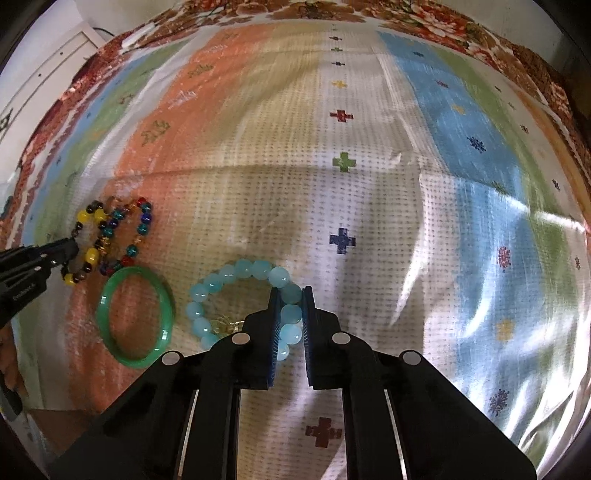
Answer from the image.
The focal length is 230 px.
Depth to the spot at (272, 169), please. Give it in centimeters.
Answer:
15.5
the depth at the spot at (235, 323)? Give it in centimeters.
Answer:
12.1
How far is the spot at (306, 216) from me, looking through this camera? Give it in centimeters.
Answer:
14.0
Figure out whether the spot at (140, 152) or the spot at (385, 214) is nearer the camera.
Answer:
spot at (385, 214)
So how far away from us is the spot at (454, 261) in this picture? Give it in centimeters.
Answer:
12.3
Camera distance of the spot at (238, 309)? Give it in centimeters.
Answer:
12.5
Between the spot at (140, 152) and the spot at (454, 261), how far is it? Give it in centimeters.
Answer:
29.0
